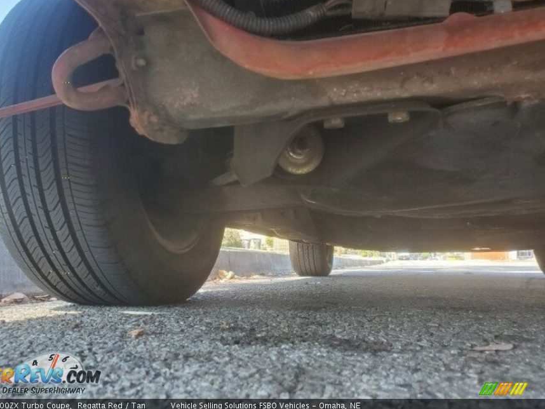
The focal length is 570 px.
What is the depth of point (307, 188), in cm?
107.4
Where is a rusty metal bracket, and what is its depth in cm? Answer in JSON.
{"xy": [74, 63], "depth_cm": 81.0}
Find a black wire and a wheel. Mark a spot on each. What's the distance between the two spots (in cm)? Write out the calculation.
Black wire: at (248, 17), depth ≈ 72.6 cm
Wheel: at (79, 175), depth ≈ 102.5 cm
Difference in the image plane ≈ 35.7 cm
Depth difference = 102.5 - 72.6 = 29.9 cm
Straight-line distance = sqrt(difference in the image plane^2 + depth difference^2) = sqrt(35.7^2 + 29.9^2) = 46.6 cm
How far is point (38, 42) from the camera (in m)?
1.042
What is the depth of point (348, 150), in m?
0.981
